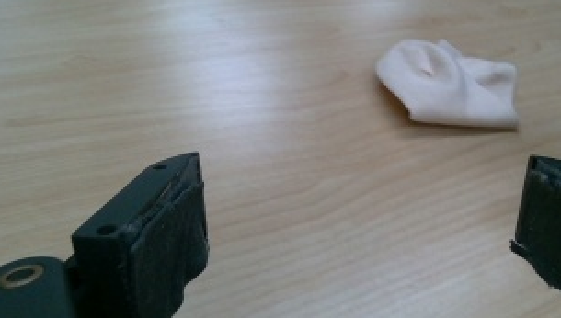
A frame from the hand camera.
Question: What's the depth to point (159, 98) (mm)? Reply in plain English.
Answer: Point (159, 98) sits 262mm from the camera.

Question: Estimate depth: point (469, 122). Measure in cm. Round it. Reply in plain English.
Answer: Point (469, 122) lies at roughly 25cm from the camera.

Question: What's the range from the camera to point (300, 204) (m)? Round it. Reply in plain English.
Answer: Along the camera's viewing axis, point (300, 204) is 0.21m out.

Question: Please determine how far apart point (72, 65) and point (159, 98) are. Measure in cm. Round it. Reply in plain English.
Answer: The distance from point (72, 65) to point (159, 98) is 7cm.

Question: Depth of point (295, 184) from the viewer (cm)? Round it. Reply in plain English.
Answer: Relative to the camera, point (295, 184) sits at a depth of 22cm.

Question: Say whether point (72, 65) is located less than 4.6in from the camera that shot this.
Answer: no

